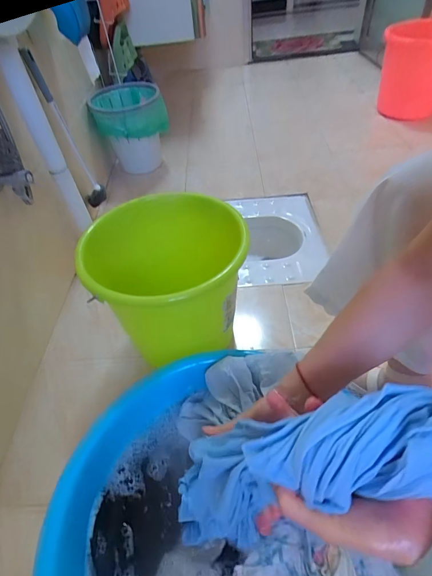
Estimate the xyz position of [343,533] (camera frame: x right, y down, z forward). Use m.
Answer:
(0.093, 0.179, 0.241)

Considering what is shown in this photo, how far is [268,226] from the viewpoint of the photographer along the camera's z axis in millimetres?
1153

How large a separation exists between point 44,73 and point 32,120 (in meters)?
0.326

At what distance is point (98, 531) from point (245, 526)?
0.736ft

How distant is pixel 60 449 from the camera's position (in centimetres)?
65.9

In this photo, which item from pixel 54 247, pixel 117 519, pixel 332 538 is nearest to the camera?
pixel 332 538

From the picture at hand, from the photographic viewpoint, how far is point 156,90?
1214 millimetres

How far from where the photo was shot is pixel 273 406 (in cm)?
42.3

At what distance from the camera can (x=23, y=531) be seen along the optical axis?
577mm

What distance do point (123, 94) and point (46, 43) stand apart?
1.199ft

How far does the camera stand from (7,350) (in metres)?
0.708

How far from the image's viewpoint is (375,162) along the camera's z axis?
130.3 cm

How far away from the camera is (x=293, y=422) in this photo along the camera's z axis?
28.1 centimetres

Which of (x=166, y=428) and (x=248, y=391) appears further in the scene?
(x=166, y=428)

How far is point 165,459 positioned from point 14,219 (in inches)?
23.07

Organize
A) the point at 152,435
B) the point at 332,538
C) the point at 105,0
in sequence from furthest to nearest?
the point at 105,0 > the point at 152,435 > the point at 332,538

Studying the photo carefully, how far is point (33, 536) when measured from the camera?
22.57 inches

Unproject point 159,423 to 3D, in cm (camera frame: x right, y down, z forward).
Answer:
(-10.0, 24.0, 58.2)

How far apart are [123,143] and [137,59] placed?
1.434 ft

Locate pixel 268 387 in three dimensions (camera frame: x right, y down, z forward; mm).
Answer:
(81, 154, 512)

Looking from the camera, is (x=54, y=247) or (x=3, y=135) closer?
(x=3, y=135)

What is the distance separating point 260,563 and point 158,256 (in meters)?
0.558

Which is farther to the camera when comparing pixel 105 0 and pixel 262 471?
pixel 105 0
